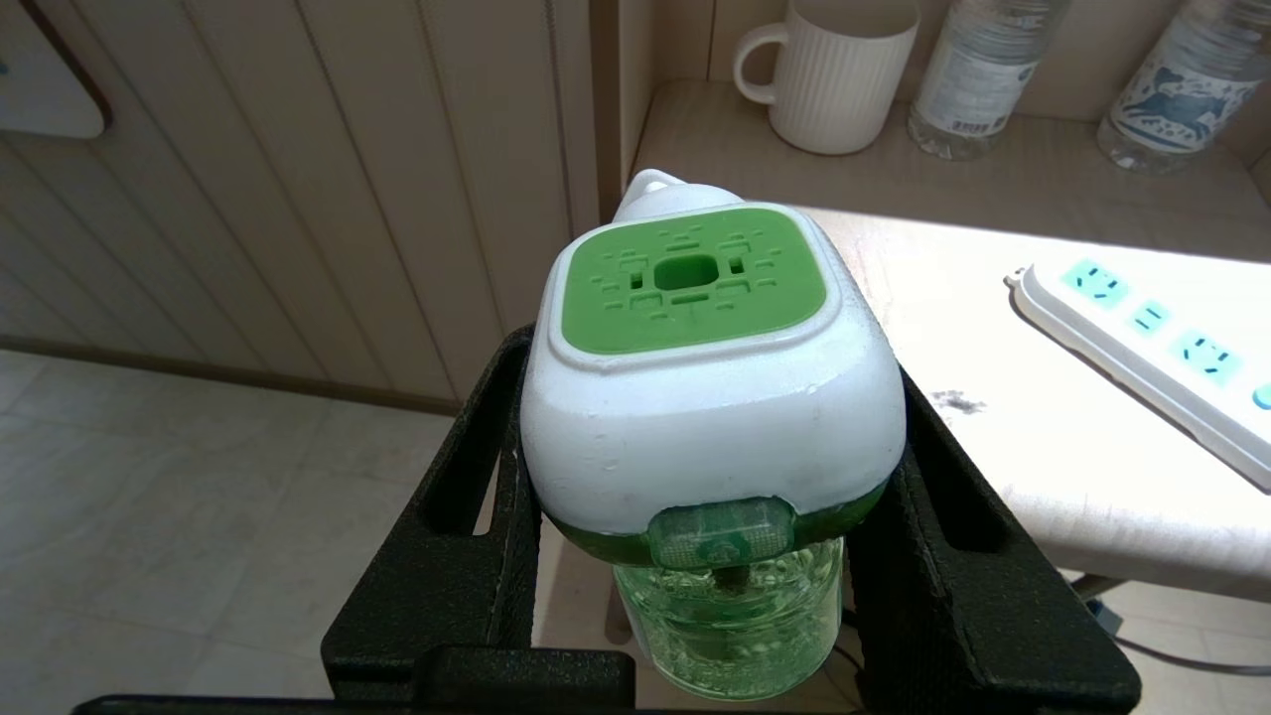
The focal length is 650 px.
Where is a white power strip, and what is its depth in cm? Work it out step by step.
Position in the image: (1109, 319)
Edges: (1134, 391), (1188, 316)
Span in pixels = √((1188 − 1134)² + (391 − 316)²) = 92 px
True span ≈ 5.3 cm
Depth = focal length × true span / span in pixels = 650 × 5.3 / 92 = 37.4 cm
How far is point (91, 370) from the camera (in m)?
1.326
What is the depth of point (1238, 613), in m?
1.021
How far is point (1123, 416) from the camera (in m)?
0.366
